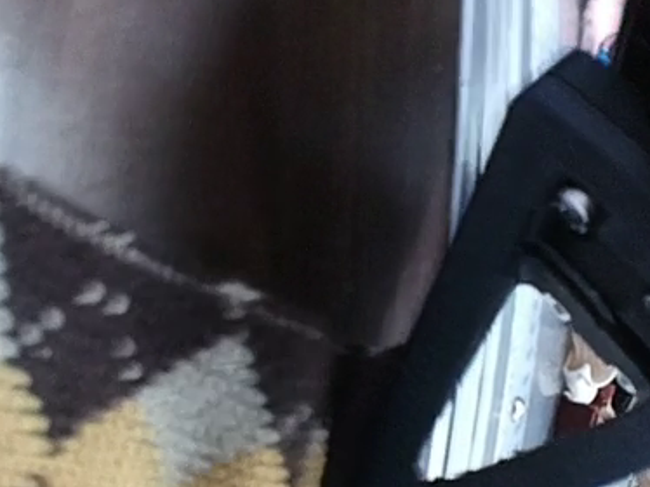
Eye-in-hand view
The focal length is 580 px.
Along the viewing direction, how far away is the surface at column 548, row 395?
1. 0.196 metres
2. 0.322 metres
2.
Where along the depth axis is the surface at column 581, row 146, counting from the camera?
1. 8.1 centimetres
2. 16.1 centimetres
1.
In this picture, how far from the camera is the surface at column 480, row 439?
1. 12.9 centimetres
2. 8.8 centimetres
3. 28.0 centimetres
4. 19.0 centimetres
4.
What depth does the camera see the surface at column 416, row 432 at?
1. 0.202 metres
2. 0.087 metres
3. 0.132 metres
2.
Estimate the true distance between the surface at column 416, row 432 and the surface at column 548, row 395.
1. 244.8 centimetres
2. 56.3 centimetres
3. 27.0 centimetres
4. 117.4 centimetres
3.
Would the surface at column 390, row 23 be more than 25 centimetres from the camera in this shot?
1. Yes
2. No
2.
